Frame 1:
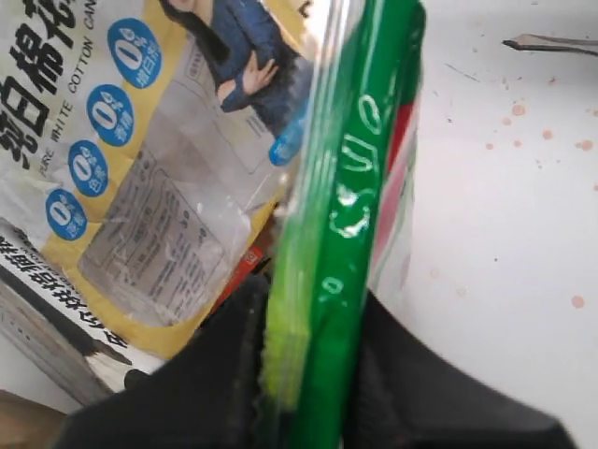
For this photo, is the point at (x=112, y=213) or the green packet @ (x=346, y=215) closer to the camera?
the green packet @ (x=346, y=215)

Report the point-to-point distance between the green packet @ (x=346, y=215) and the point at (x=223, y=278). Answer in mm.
180 mm

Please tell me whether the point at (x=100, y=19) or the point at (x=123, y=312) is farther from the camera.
the point at (x=123, y=312)

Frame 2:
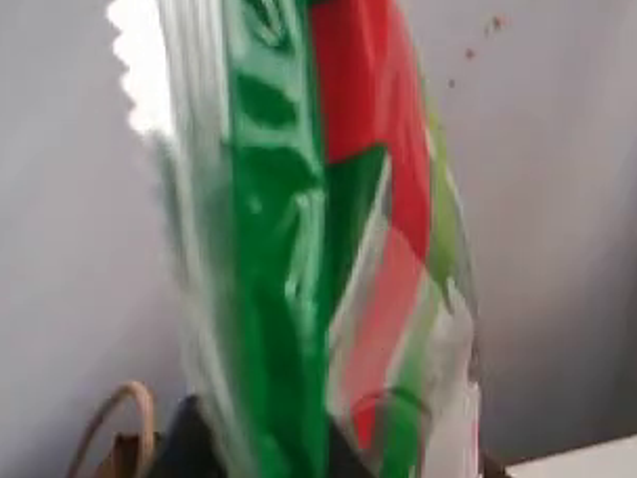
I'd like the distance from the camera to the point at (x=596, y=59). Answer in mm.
696 mm

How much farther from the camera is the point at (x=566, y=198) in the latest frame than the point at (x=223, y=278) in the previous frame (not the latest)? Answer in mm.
488 mm

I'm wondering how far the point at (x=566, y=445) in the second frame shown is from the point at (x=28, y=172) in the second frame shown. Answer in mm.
481 mm

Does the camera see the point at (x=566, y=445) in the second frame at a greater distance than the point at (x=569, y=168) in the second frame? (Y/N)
Y

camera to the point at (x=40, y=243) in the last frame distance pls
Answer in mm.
703 mm

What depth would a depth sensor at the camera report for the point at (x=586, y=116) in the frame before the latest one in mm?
369 mm

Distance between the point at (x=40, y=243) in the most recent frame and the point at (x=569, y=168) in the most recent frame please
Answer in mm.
370 mm

